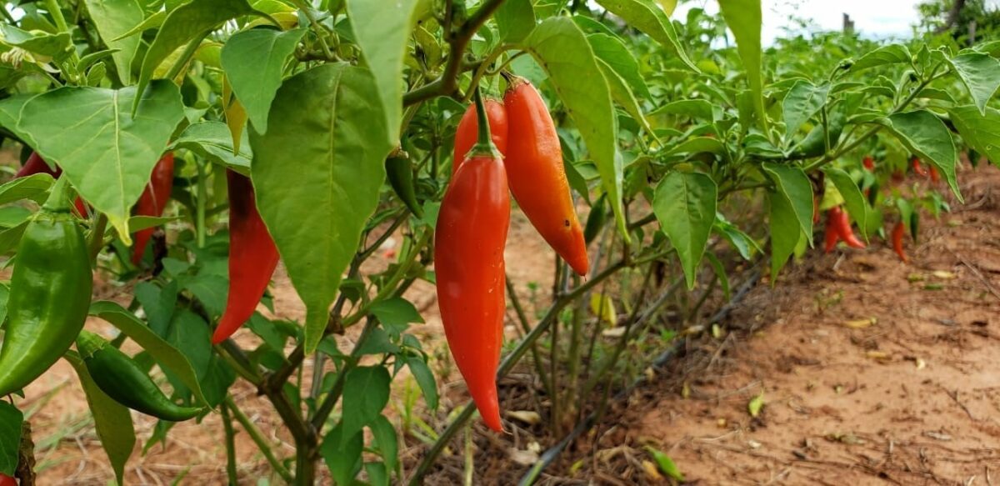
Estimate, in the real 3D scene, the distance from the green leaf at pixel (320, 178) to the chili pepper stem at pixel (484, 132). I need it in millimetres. 85 mm.
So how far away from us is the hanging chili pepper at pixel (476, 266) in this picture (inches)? 15.4 in.
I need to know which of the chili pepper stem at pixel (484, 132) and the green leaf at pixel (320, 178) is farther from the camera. The chili pepper stem.
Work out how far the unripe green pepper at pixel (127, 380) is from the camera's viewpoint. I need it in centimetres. 45.6 cm.
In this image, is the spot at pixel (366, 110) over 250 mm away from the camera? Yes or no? Yes.
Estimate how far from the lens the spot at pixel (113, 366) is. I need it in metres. 0.455 m.
